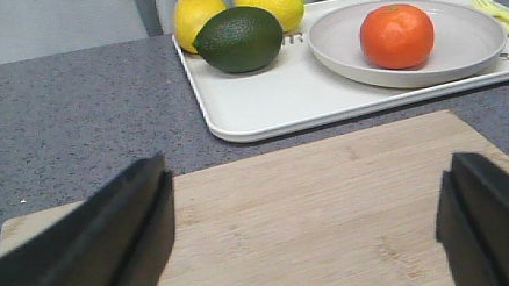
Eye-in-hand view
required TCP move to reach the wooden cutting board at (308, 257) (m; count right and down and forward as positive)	[0.004, 0.143, 0.164]
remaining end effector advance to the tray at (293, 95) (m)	0.377
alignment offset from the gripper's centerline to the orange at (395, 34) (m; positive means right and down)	[0.088, 0.088]
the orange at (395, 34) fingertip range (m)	0.414
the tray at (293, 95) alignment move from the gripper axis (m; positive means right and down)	[-0.005, 0.140]
